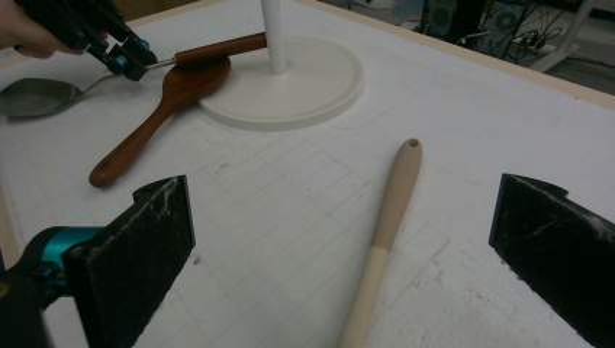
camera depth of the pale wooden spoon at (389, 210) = 23 centimetres
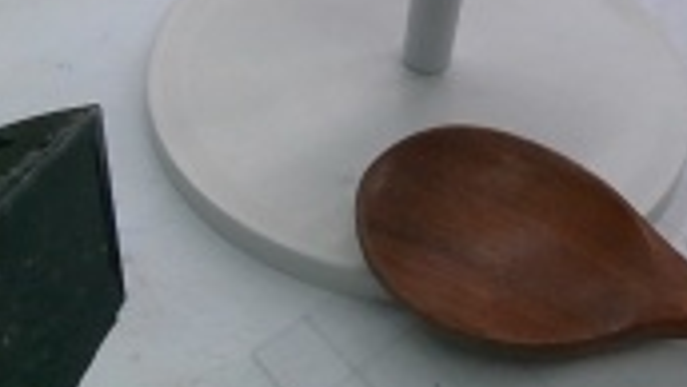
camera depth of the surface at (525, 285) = 26 centimetres
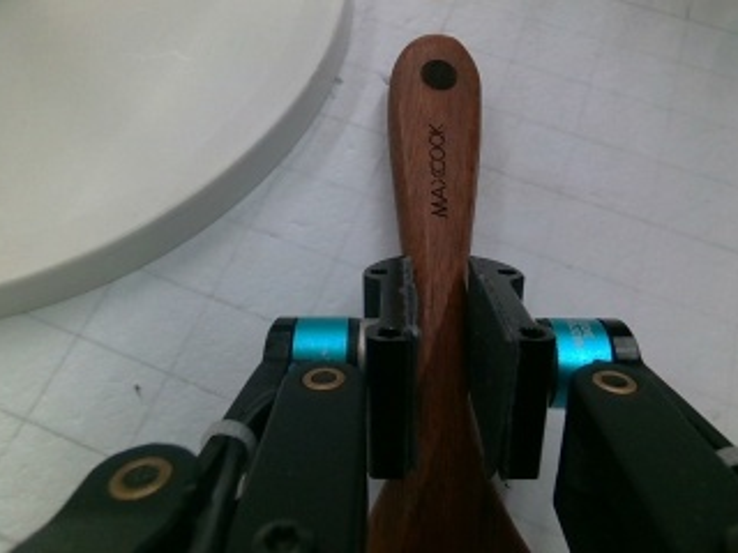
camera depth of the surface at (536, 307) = 12 centimetres
